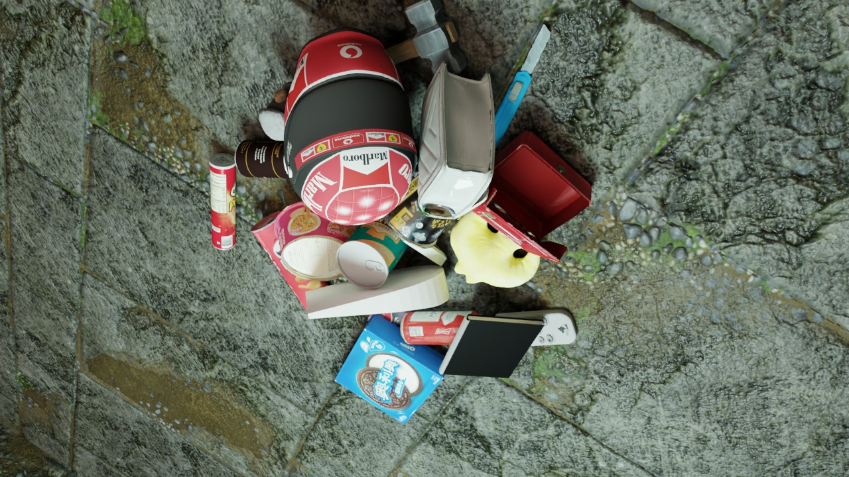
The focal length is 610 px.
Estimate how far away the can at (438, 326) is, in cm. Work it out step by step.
Edges: (404, 315), (476, 314)
Physical size parallel to the image plane: about 14.6 cm
Apparent size = sqrt((476 - 404)^2 + (315 - 314)^2) = 72 px
Depth = focal length * physical size / apparent size = 610 * 14.6 / 72 = 123.7 cm
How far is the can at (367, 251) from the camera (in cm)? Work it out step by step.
Edges: (394, 231), (347, 280)
Physical size parallel to the image plane: about 12.4 cm
Apparent size = sqrt((394 - 347)^2 + (280 - 231)^2) = 68 px
Depth = focal length * physical size / apparent size = 610 * 12.4 / 68 = 111.2 cm
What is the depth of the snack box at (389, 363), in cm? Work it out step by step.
Edges: (354, 344), (431, 393)
Physical size parallel to the image plane: about 20.2 cm
Apparent size = sqrt((431 - 354)^2 + (393 - 344)^2) = 91 px
Depth = focal length * physical size / apparent size = 610 * 20.2 / 91 = 135.4 cm
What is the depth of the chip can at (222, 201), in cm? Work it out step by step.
Edges: (223, 153), (222, 249)
Physical size parallel to the image plane: about 20.2 cm
Apparent size = sqrt((223 - 222)^2 + (249 - 153)^2) = 96 px
Depth = focal length * physical size / apparent size = 610 * 20.2 / 96 = 128.4 cm
